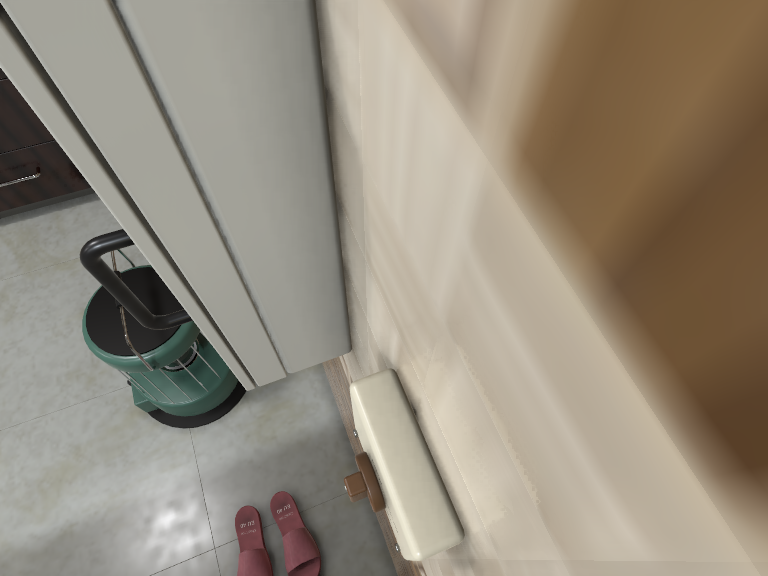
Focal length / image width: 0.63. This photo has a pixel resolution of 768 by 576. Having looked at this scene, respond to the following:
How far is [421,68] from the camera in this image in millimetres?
121

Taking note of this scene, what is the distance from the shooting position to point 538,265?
3.83 inches

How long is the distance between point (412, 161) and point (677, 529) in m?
0.108

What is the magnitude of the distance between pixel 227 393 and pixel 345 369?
1.086 meters

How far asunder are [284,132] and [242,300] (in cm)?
14.6

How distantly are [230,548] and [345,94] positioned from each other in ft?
5.261

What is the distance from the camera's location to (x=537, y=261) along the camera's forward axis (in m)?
0.097

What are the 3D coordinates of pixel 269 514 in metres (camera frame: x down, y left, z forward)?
(0.697, 0.352, 1.525)

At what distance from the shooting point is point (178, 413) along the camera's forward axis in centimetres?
161.1

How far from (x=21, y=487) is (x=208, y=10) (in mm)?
1886

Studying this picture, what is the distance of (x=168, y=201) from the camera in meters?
0.242

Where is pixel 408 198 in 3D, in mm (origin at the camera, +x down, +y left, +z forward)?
(-29, -8, 161)

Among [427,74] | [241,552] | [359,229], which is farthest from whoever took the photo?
[241,552]

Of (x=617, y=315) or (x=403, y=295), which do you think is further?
(x=403, y=295)

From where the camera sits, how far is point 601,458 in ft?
0.318

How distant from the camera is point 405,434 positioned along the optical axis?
273 mm

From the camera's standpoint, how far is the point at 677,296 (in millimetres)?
65

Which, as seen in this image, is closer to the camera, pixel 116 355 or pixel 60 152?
pixel 116 355

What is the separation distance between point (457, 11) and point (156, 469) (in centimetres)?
177.7

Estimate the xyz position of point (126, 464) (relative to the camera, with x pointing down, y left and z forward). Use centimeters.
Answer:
(56.5, 82.5, 158.7)

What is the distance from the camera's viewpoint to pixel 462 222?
12.8cm

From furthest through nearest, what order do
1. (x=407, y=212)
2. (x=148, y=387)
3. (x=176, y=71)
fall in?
(x=148, y=387), (x=176, y=71), (x=407, y=212)

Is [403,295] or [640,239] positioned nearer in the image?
[640,239]
